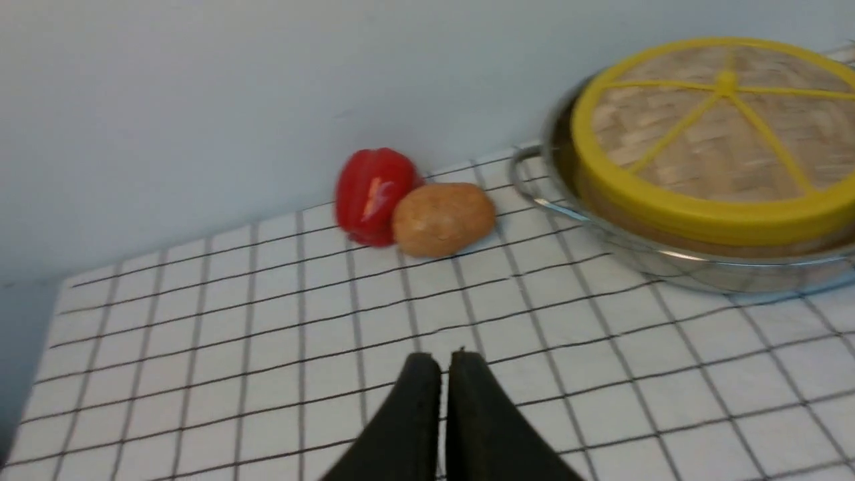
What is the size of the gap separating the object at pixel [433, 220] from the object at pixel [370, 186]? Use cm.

1.2

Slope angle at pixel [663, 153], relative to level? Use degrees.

11

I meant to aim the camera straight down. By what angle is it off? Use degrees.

46

